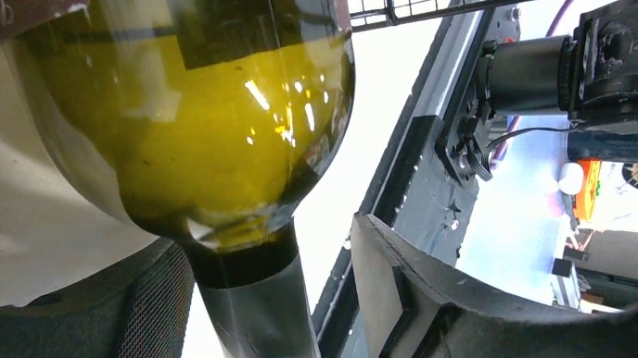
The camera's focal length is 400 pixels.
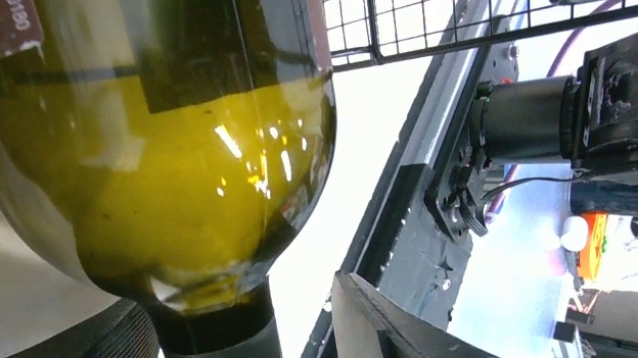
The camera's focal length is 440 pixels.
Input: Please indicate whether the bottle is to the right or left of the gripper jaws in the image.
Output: left
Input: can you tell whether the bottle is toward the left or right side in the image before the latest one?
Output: left
